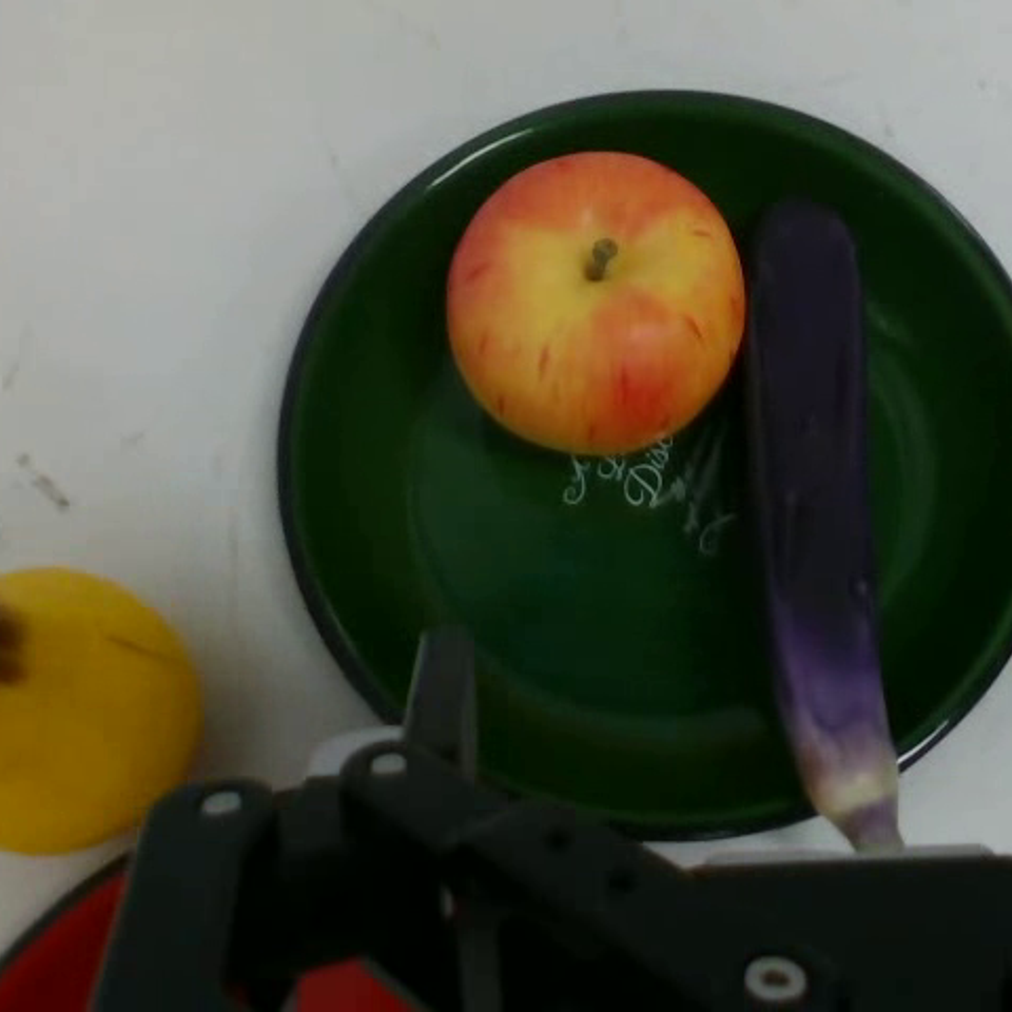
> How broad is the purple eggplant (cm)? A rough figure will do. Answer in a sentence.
The real-world width of the purple eggplant is close to 3 centimeters.
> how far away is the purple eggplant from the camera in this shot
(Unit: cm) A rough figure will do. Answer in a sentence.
In camera coordinates, the purple eggplant has a depth of 34 centimeters.
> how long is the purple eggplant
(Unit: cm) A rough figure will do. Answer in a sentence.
Based on the photo, the length of the purple eggplant is estimated at 18 centimeters.
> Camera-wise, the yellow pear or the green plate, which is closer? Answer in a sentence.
Looking at the yellow pear and the green plate, the camera sits closer to the yellow pear.
